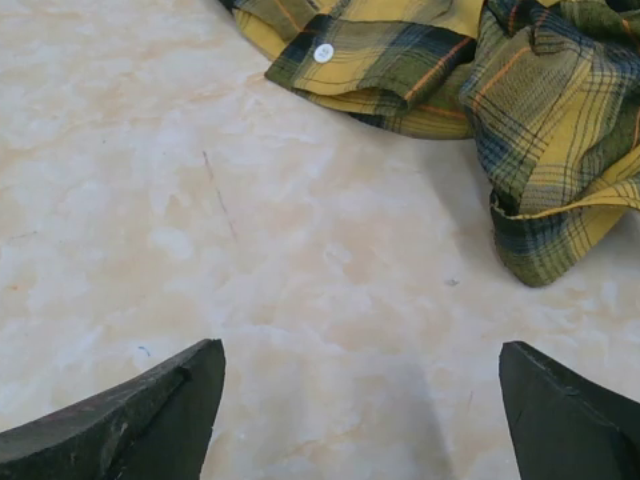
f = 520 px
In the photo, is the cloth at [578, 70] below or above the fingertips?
above
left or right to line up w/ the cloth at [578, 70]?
right
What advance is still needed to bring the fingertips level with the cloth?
12.0 cm
